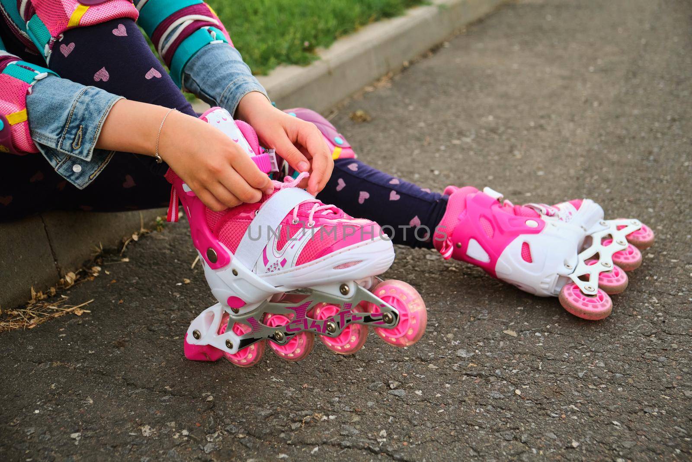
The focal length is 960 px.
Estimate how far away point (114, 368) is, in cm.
118.4
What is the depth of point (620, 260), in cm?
130.7
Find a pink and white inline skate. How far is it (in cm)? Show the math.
Location: (289, 266)
Edges: (166, 176), (413, 343)
Span in the image = √((413 − 166)² + (343 − 176)²) = 298 px
Physical span ≈ 33.7 cm
Distance from the camera = focal length × physical span ÷ span in the image = 960 × 33.7 ÷ 298 = 108.6 cm
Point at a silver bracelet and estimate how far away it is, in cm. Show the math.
Location: (159, 136)
Edges: (156, 163), (168, 109)
Span in the image = √((168 − 156)² + (163 − 109)²) = 55 px
Physical span ≈ 6.0 cm
Distance from the camera = focal length × physical span ÷ span in the image = 960 × 6.0 ÷ 55 = 104.7 cm
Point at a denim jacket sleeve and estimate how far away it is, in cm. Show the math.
Location: (69, 127)
Edges: (52, 75), (87, 183)
Span in the image = √((87 − 52)² + (183 − 75)²) = 114 px
Physical span ≈ 12.4 cm
Distance from the camera = focal length × physical span ÷ span in the image = 960 × 12.4 ÷ 114 = 104.4 cm
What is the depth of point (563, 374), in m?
1.15
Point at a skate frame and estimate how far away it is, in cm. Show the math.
Location: (297, 314)
Edges: (189, 332), (396, 309)
Span in the image = √((396 − 189)² + (332 − 309)²) = 208 px
Physical span ≈ 24.1 cm
Distance from the camera = focal length × physical span ÷ span in the image = 960 × 24.1 ÷ 208 = 111.2 cm
